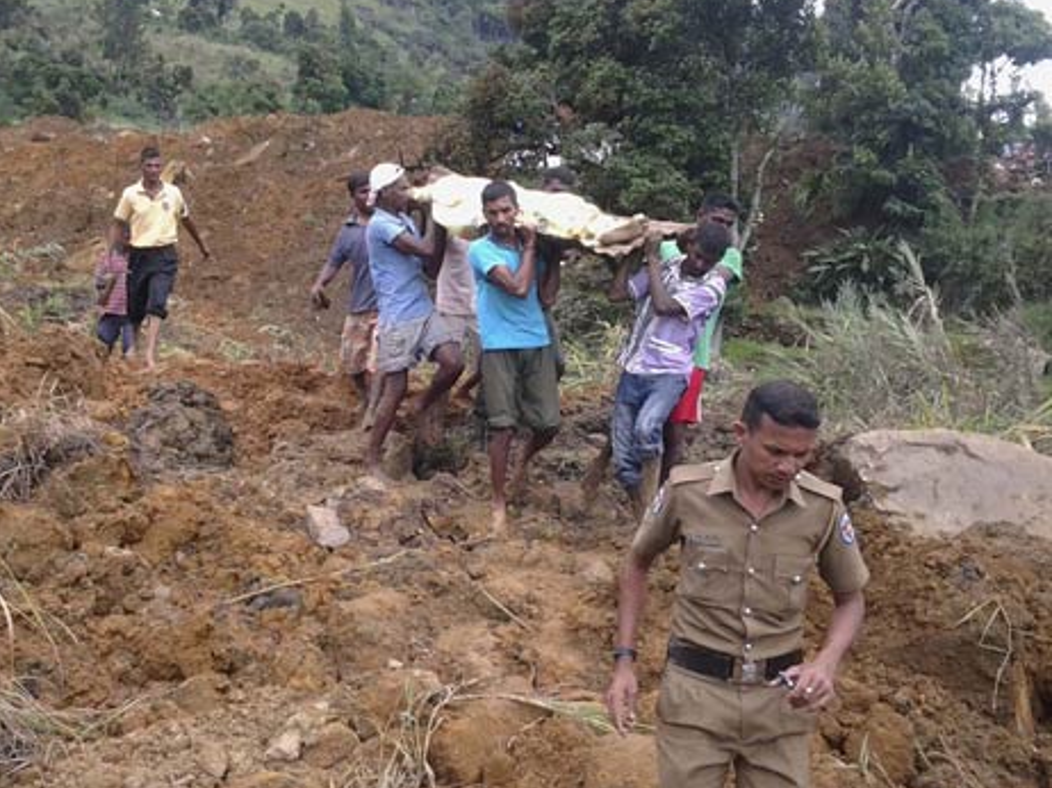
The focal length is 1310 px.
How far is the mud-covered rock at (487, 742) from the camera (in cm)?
360.9
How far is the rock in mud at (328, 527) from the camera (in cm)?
510.2
